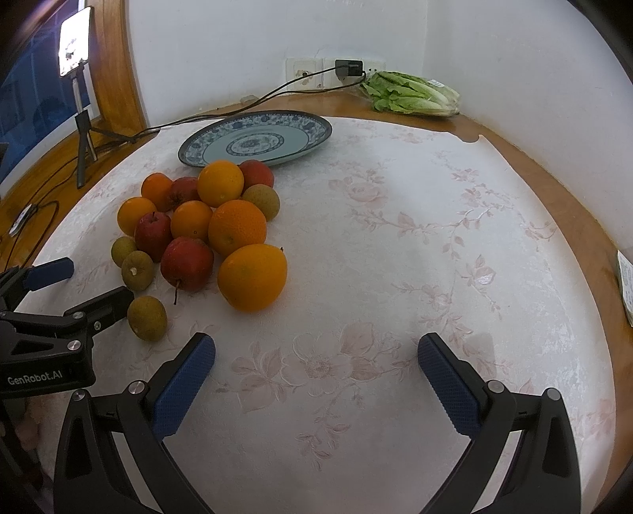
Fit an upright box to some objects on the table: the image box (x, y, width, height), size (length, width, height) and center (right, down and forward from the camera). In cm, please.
1. orange fruit: [217, 244, 70, 68]; [3.5, 2.7, 2.6]; [-3.0, 1.4, 12.0] cm
2. red apple: [161, 236, 53, 56]; [2.9, 2.2, 2.7]; [-7.1, 0.7, 12.5] cm

